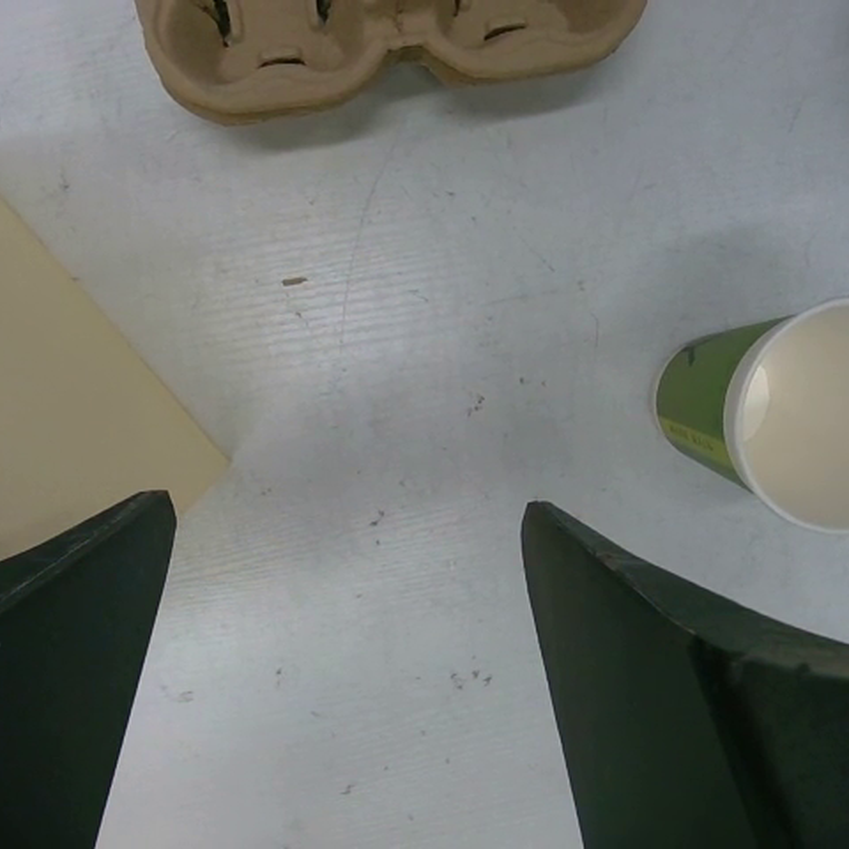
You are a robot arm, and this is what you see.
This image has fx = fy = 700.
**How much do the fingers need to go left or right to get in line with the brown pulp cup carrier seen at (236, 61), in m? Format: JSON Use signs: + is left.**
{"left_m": 0.060}

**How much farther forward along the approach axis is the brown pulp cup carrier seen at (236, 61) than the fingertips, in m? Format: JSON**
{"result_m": 0.255}

